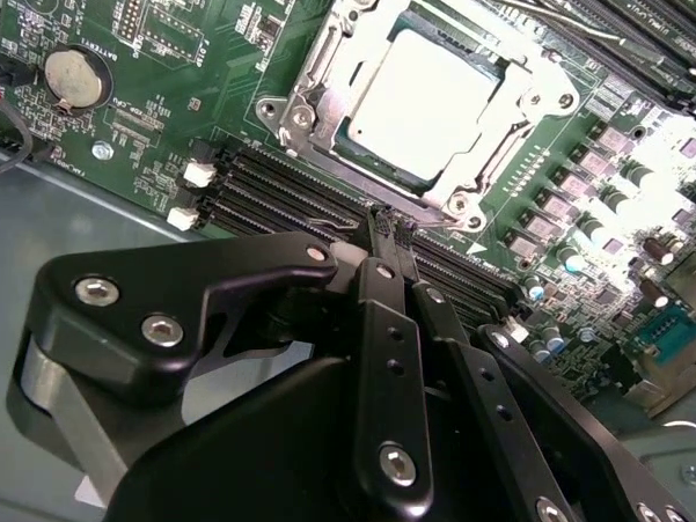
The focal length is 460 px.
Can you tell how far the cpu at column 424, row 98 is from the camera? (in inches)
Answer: It's roughly 6.3in from the lens.
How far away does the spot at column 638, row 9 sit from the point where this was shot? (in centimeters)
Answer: I'd say 14.9cm.
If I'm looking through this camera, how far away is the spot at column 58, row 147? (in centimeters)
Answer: 18.2cm, roughly.
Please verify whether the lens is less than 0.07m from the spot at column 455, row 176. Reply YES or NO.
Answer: NO
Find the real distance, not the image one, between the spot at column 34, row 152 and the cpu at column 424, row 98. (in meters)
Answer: I'd say 0.147m.
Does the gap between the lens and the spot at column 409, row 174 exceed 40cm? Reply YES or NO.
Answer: NO
